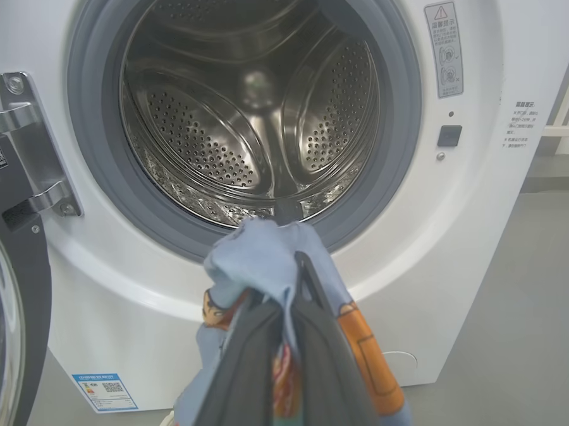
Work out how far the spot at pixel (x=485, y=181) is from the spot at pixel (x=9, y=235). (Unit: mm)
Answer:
451 millimetres
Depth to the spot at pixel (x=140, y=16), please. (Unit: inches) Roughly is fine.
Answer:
10 inches
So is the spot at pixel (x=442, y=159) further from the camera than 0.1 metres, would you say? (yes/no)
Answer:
yes
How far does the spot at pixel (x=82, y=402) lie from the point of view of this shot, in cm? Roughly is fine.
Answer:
52 centimetres
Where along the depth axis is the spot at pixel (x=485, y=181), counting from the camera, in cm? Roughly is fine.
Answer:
33 centimetres
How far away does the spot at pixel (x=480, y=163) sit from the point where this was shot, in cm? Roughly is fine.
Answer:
32 centimetres
